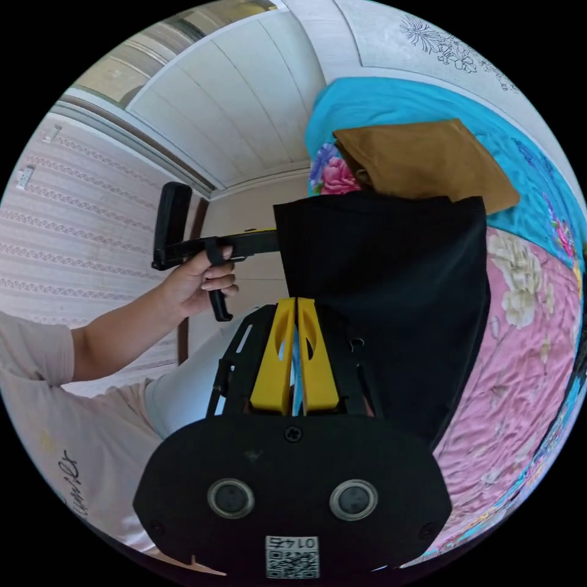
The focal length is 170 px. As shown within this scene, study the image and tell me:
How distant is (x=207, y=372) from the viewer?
24.2 cm

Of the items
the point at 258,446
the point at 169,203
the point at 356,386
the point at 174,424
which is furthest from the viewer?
the point at 174,424

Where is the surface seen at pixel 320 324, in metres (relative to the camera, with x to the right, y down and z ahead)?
(0.016, 0.015, 0.094)

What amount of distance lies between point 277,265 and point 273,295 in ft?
0.52

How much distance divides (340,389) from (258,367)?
0.120 ft

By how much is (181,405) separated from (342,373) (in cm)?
31.0

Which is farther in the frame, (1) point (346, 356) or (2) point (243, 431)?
(1) point (346, 356)

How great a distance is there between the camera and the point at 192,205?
1.00 meters

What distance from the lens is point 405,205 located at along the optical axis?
0.16 metres

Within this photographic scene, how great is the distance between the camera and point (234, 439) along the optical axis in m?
0.04

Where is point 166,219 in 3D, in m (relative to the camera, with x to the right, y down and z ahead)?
(-0.153, -0.095, 0.166)

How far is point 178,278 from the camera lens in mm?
197

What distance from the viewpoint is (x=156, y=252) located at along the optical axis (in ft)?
0.58

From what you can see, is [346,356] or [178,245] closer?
[346,356]

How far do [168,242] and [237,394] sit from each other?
8.21 inches

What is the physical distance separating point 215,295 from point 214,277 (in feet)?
0.09

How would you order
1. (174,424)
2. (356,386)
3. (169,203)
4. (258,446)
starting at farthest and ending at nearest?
(174,424)
(169,203)
(356,386)
(258,446)

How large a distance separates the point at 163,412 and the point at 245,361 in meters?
0.33

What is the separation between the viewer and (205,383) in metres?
0.23

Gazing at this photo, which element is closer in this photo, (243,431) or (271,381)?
(243,431)

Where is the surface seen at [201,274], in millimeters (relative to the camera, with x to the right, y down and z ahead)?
(-115, -30, 202)

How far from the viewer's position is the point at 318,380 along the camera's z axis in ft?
0.22

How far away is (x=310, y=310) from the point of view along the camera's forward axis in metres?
0.10
